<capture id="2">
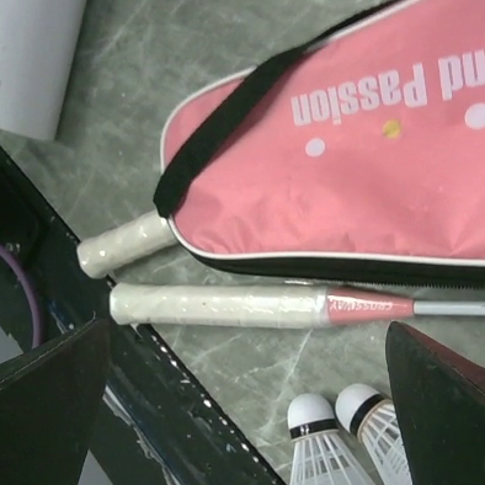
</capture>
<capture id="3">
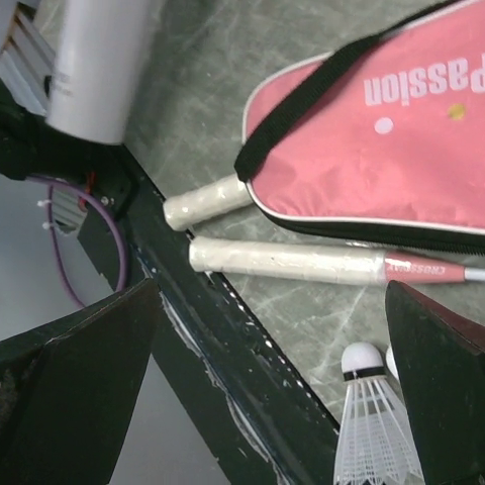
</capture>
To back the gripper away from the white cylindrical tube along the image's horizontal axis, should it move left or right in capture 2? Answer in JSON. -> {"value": "right"}
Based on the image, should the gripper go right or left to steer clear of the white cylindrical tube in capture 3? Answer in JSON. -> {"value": "right"}
